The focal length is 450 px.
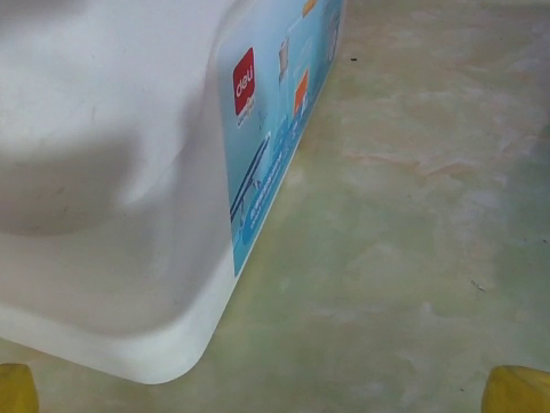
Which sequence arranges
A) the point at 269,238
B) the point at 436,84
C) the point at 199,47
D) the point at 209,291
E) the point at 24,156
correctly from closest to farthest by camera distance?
the point at 24,156 → the point at 199,47 → the point at 209,291 → the point at 269,238 → the point at 436,84

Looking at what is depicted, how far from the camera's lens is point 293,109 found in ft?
0.667

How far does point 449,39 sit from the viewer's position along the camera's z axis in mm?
338

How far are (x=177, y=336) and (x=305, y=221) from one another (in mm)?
99

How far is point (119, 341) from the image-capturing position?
0.133m

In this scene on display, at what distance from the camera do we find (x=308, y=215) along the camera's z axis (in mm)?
224

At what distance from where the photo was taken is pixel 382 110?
28.1cm

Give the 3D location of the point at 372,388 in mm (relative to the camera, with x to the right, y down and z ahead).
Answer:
(36, 67, 164)

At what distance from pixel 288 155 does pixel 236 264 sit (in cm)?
7.2

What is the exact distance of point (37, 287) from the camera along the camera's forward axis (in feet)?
0.386

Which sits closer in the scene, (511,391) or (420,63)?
(511,391)

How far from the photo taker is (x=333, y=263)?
0.204 meters

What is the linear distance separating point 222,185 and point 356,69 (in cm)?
21.4

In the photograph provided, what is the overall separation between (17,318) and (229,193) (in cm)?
8.4

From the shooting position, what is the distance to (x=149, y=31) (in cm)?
7.6

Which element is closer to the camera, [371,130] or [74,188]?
[74,188]

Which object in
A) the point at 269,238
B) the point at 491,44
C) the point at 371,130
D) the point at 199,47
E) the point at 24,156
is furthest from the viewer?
the point at 491,44

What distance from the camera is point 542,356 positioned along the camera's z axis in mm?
170

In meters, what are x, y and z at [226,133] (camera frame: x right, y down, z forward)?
(-0.014, -0.021, 0.127)

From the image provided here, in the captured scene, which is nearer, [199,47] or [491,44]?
[199,47]

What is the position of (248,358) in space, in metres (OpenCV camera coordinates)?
(-0.010, 0.060, 0.174)

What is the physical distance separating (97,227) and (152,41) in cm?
3.8

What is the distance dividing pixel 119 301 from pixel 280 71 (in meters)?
0.100
